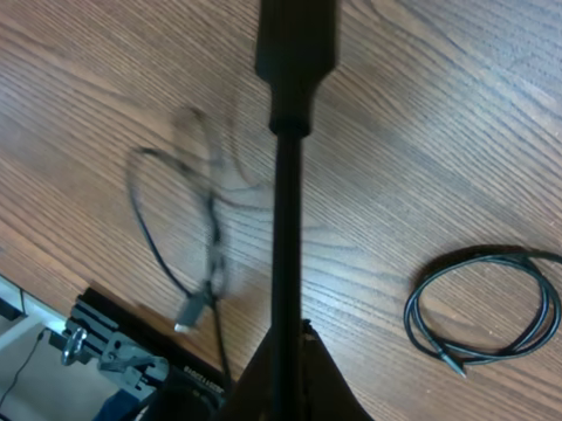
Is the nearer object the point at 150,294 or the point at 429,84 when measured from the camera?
the point at 429,84

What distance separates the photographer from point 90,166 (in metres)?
0.351

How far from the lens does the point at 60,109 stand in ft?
1.110

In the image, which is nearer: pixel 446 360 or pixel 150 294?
pixel 446 360

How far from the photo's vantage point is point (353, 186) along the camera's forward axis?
292mm

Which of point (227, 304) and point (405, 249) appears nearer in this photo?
point (405, 249)

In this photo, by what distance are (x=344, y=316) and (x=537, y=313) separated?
15.4 cm

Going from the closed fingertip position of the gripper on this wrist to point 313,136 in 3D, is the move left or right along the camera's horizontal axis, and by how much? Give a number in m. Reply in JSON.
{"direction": "right", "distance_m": 0.021}

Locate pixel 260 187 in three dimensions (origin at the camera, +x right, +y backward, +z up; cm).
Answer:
(-1.6, -31.3, 1.9)

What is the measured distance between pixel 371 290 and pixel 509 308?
0.109m

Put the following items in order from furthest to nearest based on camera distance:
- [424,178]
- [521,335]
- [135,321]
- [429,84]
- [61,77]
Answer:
[135,321] → [61,77] → [521,335] → [424,178] → [429,84]

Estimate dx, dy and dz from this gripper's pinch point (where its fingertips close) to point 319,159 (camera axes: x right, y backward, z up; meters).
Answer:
(0.026, -0.197, 0.073)

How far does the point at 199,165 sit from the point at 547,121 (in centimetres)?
25.7

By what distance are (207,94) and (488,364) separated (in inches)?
12.73

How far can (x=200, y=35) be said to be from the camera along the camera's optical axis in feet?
0.928

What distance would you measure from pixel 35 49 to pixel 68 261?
203mm

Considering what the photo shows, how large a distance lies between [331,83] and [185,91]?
0.115m

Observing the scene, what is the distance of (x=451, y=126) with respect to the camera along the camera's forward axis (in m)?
0.259

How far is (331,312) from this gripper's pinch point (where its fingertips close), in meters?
0.253

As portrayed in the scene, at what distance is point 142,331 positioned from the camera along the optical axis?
380 millimetres

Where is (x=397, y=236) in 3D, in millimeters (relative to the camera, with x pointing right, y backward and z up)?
(92, -297, -21)

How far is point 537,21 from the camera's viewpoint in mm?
225

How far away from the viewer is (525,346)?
301mm

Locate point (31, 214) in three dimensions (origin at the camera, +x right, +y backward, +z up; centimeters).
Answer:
(-25.1, -39.1, -0.4)

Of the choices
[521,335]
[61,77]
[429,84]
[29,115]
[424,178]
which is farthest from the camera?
[29,115]

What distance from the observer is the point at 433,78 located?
9.90 inches

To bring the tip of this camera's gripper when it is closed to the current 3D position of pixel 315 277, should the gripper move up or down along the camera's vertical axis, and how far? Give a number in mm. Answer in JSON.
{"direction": "down", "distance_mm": 25}
